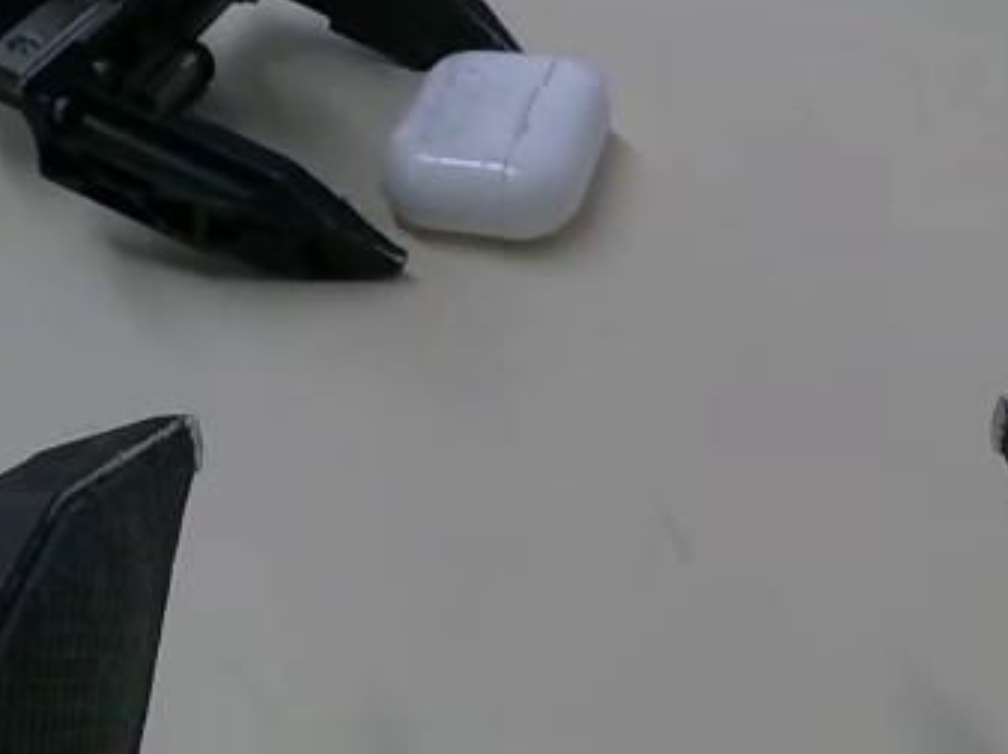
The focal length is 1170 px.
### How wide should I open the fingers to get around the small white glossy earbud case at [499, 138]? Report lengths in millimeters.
~45 millimeters.

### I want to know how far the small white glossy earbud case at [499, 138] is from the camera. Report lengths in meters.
~0.257 meters.

